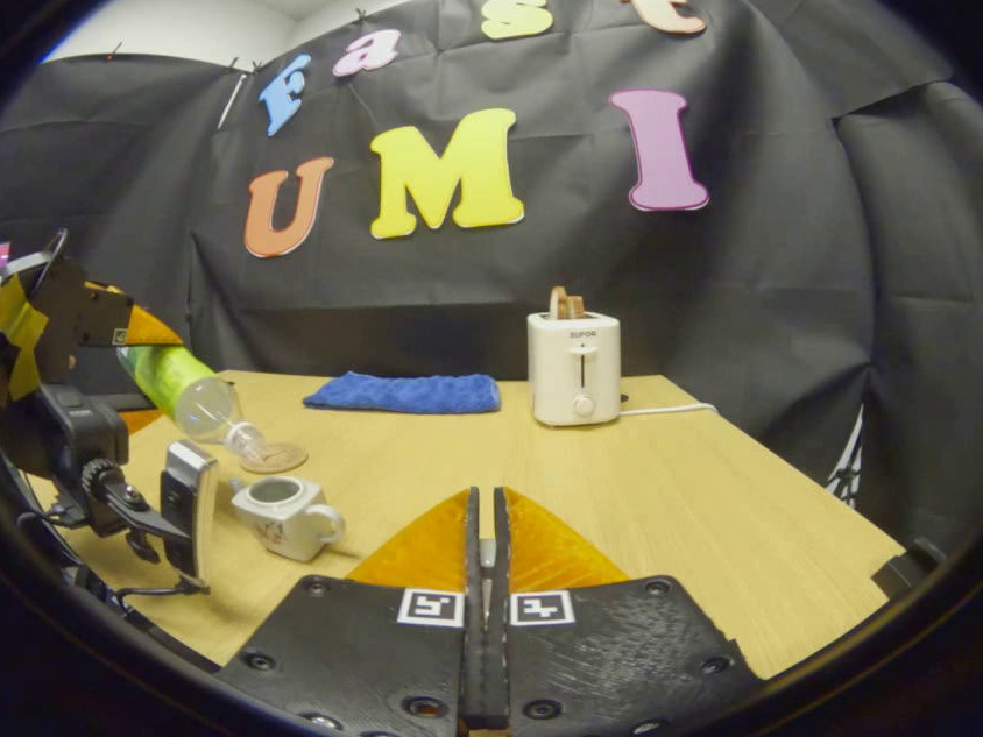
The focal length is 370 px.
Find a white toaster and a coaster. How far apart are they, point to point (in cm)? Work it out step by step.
White toaster: at (572, 368), depth: about 49.1 cm
Coaster: at (273, 458), depth: about 38.0 cm
Difference across the image: about 40.2 cm
Depth difference = 49.1 - 38.0 = 11.1 cm
Straight-line distance = sqrt(difference across the image^2 + depth difference^2) = sqrt(40.2^2 + 11.1^2) = 41.7 cm
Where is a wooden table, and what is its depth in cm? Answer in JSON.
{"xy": [676, 504], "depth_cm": 26.8}
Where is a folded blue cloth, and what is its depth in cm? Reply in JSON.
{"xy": [405, 392], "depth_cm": 64.9}
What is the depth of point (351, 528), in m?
0.260
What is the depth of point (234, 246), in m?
0.908
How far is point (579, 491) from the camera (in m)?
0.321
